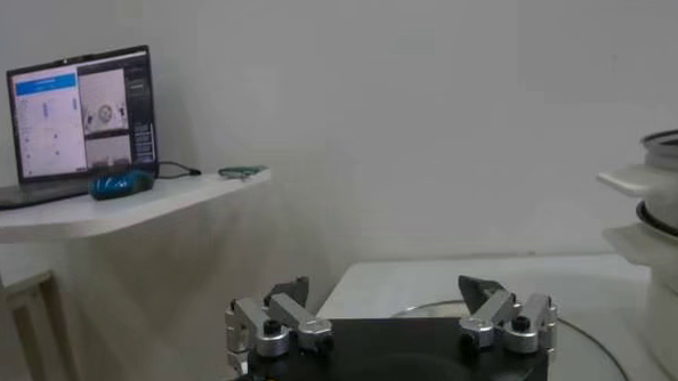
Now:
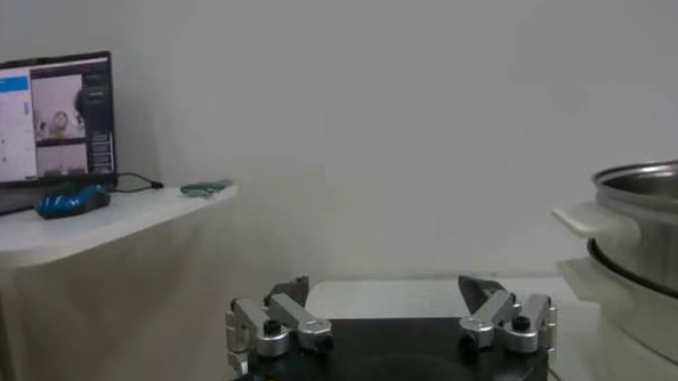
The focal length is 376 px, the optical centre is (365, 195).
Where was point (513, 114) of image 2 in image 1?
[549, 86]
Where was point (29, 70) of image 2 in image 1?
[76, 67]
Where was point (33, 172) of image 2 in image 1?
[83, 164]
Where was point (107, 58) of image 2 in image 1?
[146, 52]
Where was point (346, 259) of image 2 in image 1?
[380, 241]
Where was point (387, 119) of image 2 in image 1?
[418, 97]
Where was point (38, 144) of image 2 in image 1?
[86, 137]
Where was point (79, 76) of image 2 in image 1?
[121, 71]
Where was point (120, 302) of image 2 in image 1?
[165, 288]
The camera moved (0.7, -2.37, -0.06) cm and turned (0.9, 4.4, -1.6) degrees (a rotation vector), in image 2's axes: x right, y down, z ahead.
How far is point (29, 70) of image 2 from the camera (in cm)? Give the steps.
Match in image 1: (76, 67)
Lens distortion: small
Corrected for the turn = (76, 67) rotated by (-0.9, -4.4, 1.6) degrees = (33, 57)
Disparity in y = 57 - 70 = -13 px
Pixels from centre = 57 - 195 = -138 px
Depth = (focal length * move down - pixels from centre * move ahead) / disparity = (376 * (-2.37) - (-138) * (-0.06)) / (-13) = (-891.12 - 8.28) / (-13) = -899.4 / (-13) = 69.2 cm
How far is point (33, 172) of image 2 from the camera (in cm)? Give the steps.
Match in image 1: (83, 164)
Lens distortion: small
Corrected for the turn = (83, 164) rotated by (-0.9, -4.4, 1.6) degrees = (36, 159)
Disparity in y = 159 - 172 = -13 px
Pixels from centre = 159 - 195 = -36 px
Depth = (focal length * move down - pixels from centre * move ahead) / disparity = (376 * (-2.37) - (-36) * (-0.06)) / (-13) = (-891.12 - 2.16) / (-13) = -893.28 / (-13) = 68.7 cm
